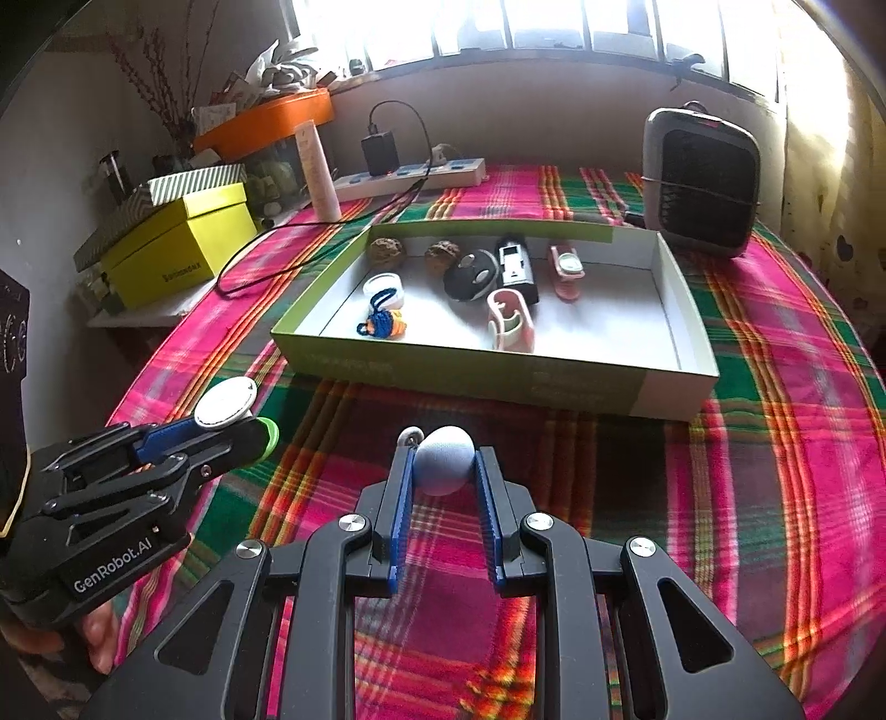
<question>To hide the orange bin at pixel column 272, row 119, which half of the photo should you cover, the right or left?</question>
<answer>left</answer>
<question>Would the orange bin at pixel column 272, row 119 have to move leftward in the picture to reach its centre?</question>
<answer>no</answer>
